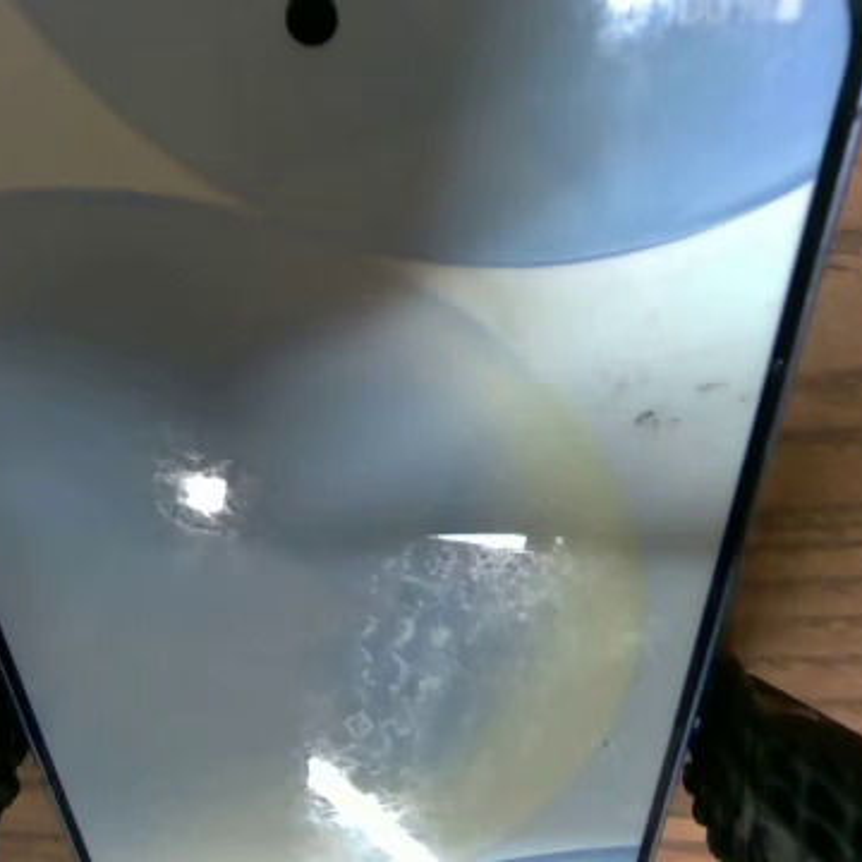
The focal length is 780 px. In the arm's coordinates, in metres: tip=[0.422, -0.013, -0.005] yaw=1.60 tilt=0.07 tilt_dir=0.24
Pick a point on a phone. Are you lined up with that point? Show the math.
Phone: pixel (331, 274)
Spot straight below the gripper: (356, 707)
Error right in the image ≈ -0.002 m
Error up in the image ≈ 0.058 m
Image right, in the arm's axes = (cos(yaw), sin(yaw)) = (cos(1.60), sin(1.60)) = (-0.029, 1.000)
Image up, in the arm's axes = (-sin(yaw), cos(yaw)) = (-1.000, -0.029)
Move = error right * image right + error up * image up = -0.002 * (-0.029, 1.000) + 0.058 * (-1.000, -0.029) = (-0.058, -0.004) m
Target = tip + move = (0.422, -0.013) + (-0.058, -0.004) = (0.364, -0.017) m
Distance to move = sqrt((-0.058)^2 + (-0.004)^2) = 0.058 m
Lined up (within 0.02 m)? 0.058 >= 0.02, so no
